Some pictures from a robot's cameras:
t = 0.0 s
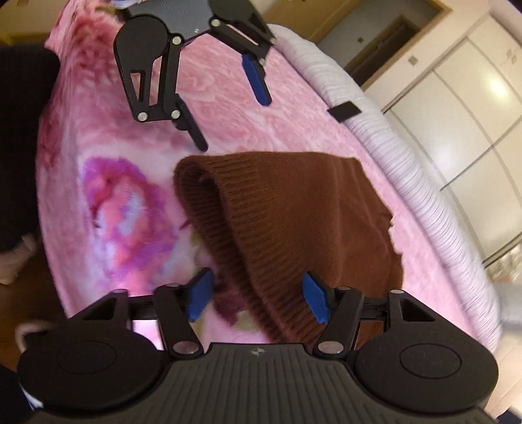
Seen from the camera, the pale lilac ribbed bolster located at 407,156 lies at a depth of 3 ft.
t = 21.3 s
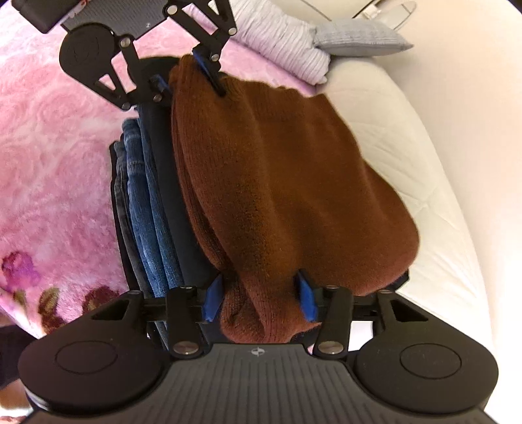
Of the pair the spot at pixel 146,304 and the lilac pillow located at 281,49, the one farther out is the lilac pillow located at 281,49.
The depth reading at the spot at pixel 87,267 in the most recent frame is 1 ft.
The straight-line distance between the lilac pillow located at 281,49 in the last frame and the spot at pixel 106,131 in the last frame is 2 ft.
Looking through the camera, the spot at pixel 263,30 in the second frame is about 2 ft away.
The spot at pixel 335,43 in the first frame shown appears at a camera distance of 8 ft.
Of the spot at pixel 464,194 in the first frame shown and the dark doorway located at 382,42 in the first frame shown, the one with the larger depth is the dark doorway located at 382,42 in the first frame shown.
